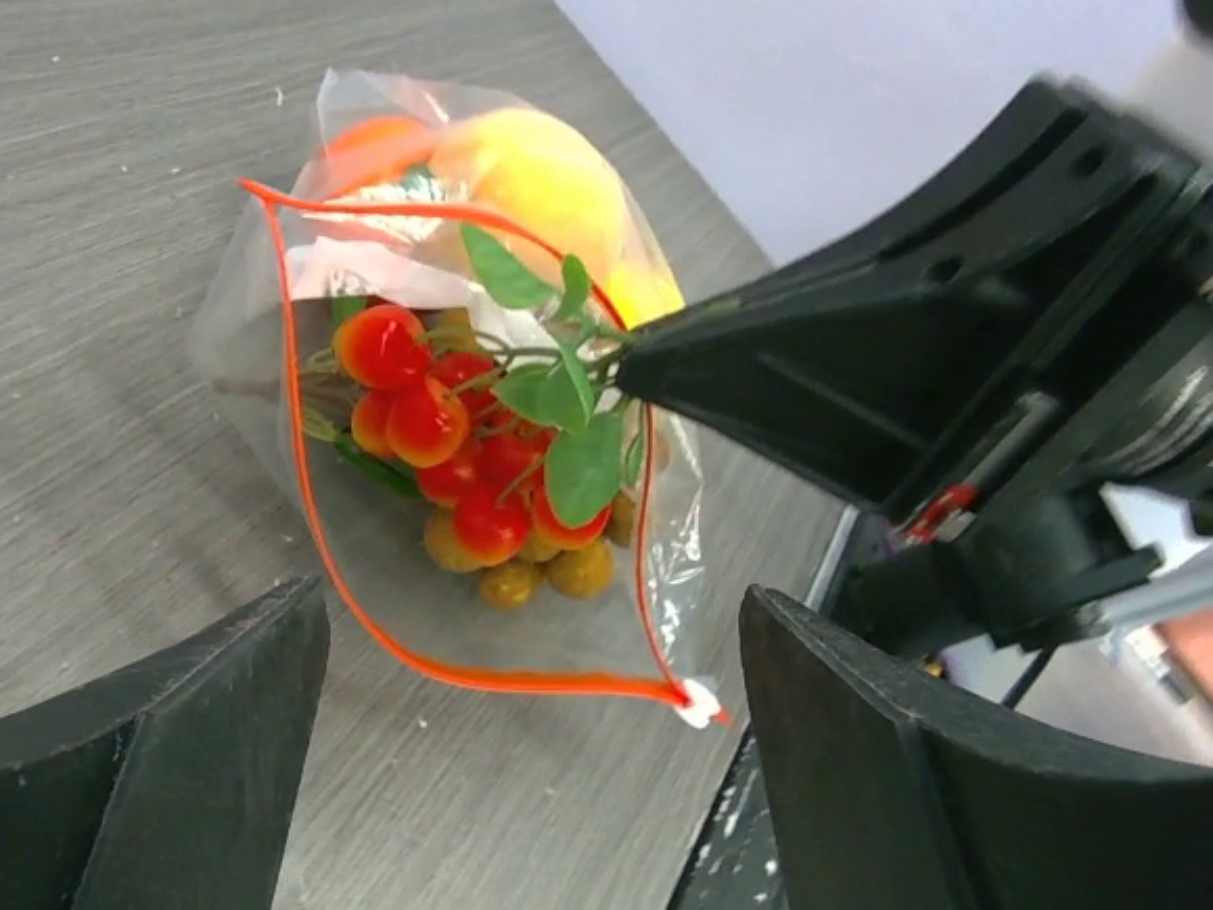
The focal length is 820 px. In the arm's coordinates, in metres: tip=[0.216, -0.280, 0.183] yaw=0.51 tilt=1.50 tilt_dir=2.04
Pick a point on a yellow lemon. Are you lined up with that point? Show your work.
Yellow lemon: at (523, 162)
Where the gripper would land if it went straight down: (248, 800)
Gap right in the picture ≈ 0.017 m
Gap up in the picture ≈ 0.201 m
Picture right, in the arm's axes = (cos(yaw), sin(yaw)) = (cos(0.51), sin(0.51)) = (0.873, 0.488)
Picture up, in the arm's axes = (-sin(yaw), cos(yaw)) = (-0.488, 0.873)
Move = gap right · picture right + gap up · picture up = 0.017 · (0.873, 0.488) + 0.201 · (-0.488, 0.873) = (-0.083, 0.184) m
Target = tip + move = (0.216, -0.280) + (-0.083, 0.184) = (0.133, -0.096) m
Distance to move = √((-0.083)² + 0.184²) = 0.202 m
Lined up (within 0.02 m)? 0.202 ≥ 0.02, so no
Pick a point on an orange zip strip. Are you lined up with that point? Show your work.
Orange zip strip: at (505, 680)
Where the gripper would land if it went straight down: (248, 800)
Gap right in the picture ≈ 0.073 m
Gap up in the picture ≈ 0.046 m
Picture right, in the arm's axes = (cos(yaw), sin(yaw)) = (cos(0.51), sin(0.51)) = (0.873, 0.488)
Picture up, in the arm's axes = (-sin(yaw), cos(yaw)) = (-0.488, 0.873)
Move = gap right · picture right + gap up · picture up = 0.073 · (0.873, 0.488) + 0.046 · (-0.488, 0.873) = (0.041, 0.076) m
Target = tip + move = (0.216, -0.280) + (0.041, 0.076) = (0.257, -0.204) m
Distance to move = √(0.041² + 0.076²) = 0.086 m
Lined up (within 0.02 m)? 0.086 ≥ 0.02, so no
